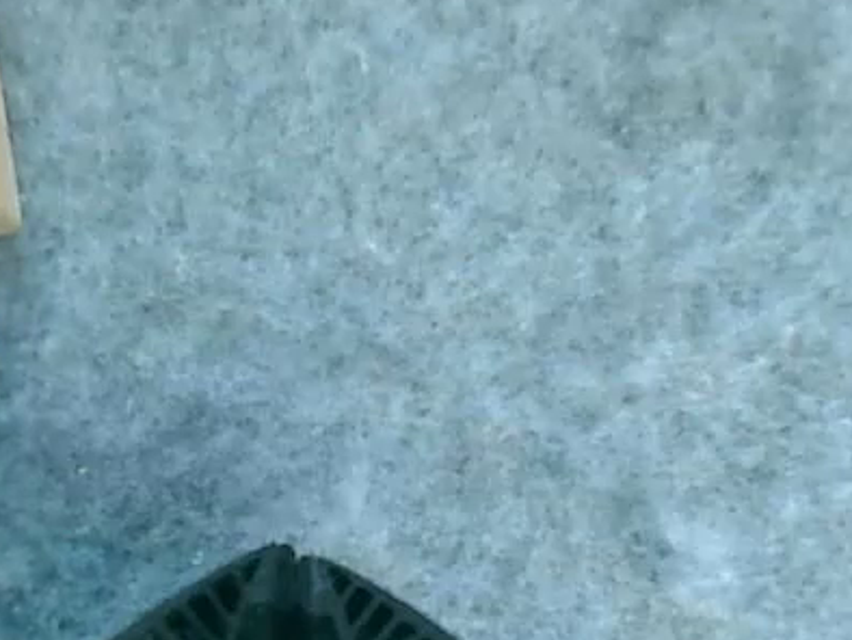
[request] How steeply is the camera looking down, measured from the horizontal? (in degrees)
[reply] 77 deg
